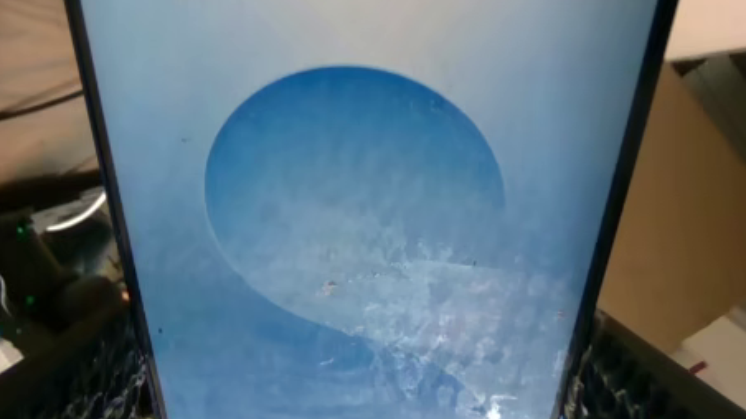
> how much do we shift the wrist sideways to center the fingers on the phone at pixel x=372, y=14
0.2 centimeters right
